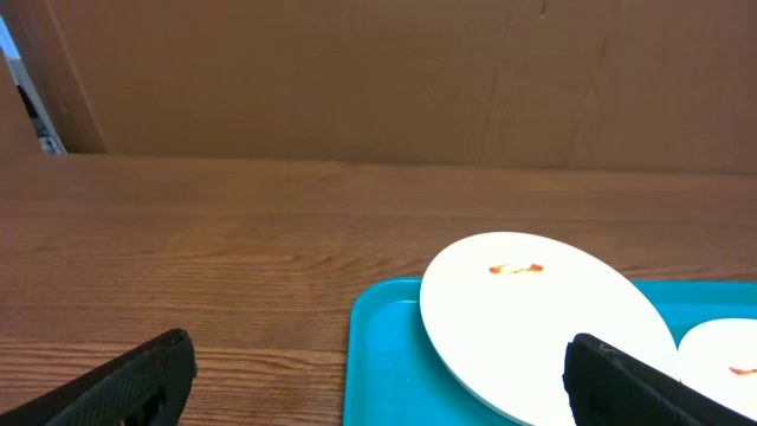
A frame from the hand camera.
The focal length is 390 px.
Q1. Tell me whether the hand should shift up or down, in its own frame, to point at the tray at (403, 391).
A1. down

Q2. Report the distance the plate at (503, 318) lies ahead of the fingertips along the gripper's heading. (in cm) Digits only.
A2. 17.8

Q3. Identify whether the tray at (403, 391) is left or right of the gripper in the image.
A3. right

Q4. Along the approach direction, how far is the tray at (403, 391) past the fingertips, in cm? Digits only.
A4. 11.4

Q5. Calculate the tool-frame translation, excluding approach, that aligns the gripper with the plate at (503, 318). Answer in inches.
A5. right: 4.0, then down: 5.8

